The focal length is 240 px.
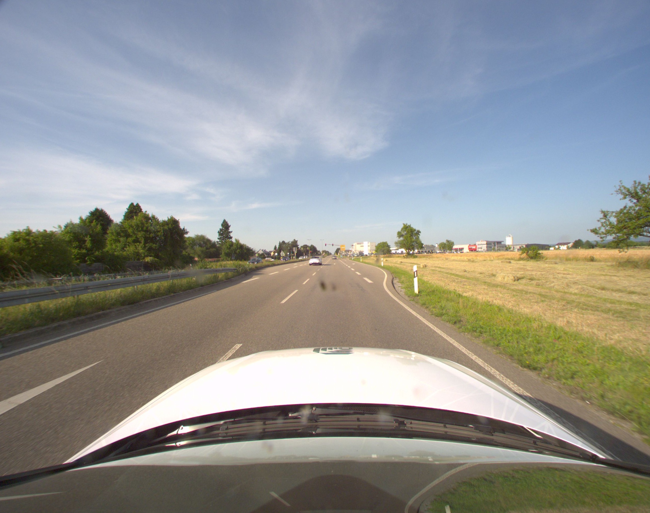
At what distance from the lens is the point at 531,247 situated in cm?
3117

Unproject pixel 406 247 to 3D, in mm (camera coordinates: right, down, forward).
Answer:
(20766, -2049, 65671)

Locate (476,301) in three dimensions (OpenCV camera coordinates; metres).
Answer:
(4.81, 1.52, 7.98)

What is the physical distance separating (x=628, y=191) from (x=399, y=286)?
55.2 feet

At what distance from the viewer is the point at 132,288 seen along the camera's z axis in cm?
809

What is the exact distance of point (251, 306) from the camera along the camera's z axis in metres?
7.30

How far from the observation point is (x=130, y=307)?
6.85m

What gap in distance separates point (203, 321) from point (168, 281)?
214 inches

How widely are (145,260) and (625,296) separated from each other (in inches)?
1764

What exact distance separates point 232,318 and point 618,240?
1025 inches

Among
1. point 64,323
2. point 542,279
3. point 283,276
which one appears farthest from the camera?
point 283,276

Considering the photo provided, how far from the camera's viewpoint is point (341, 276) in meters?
17.9

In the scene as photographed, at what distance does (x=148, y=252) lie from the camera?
37.3 metres

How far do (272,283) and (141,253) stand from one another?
33340 millimetres

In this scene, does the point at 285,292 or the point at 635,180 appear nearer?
the point at 285,292

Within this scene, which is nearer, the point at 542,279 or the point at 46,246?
the point at 542,279

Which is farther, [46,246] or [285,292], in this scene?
[46,246]

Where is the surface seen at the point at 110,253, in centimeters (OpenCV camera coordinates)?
(-2639, -18, 2932)

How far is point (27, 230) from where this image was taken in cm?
2118

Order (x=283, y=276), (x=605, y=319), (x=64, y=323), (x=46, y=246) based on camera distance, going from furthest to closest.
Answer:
(x=46, y=246) → (x=283, y=276) → (x=605, y=319) → (x=64, y=323)

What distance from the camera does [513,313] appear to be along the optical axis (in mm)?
6302

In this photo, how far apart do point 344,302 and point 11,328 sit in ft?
23.7

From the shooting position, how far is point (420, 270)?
79.2 feet
